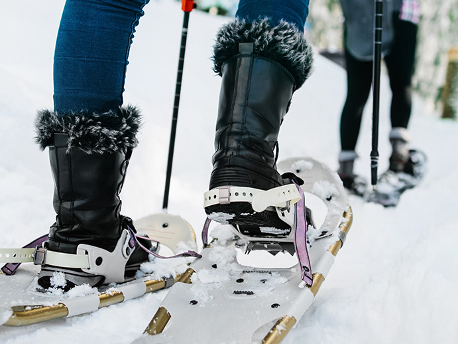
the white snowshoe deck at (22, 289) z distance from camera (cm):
99.6
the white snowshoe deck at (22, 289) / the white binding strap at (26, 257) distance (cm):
6.1
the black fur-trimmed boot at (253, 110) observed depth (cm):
104.6
